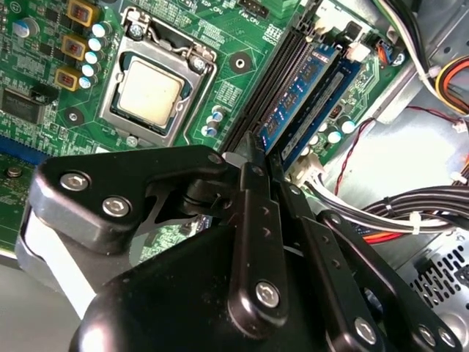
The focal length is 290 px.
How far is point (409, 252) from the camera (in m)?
0.257
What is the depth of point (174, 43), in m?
0.152
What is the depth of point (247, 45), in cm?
15.4
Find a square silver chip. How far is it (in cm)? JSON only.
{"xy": [150, 91], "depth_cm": 16.1}
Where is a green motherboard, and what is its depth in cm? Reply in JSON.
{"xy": [220, 37], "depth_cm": 15.2}
